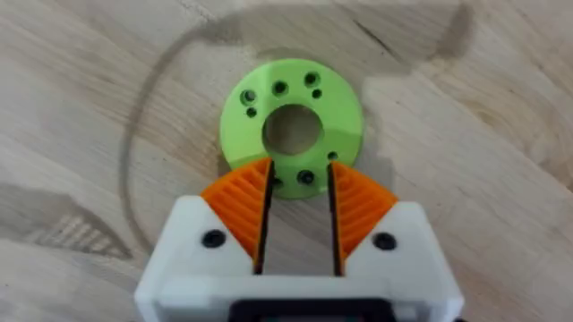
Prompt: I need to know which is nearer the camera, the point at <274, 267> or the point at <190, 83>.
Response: the point at <190, 83>

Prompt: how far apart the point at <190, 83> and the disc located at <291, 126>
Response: 6.9 centimetres

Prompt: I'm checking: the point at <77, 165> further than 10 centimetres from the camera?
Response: yep

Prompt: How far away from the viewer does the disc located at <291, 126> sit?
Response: 21.3 centimetres

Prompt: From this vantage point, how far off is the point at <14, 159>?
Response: 21.4 centimetres

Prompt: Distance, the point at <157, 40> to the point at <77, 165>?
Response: 9.9 centimetres

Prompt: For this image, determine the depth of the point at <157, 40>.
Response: 19.6 centimetres

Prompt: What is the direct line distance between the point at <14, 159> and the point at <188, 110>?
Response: 11.9 centimetres

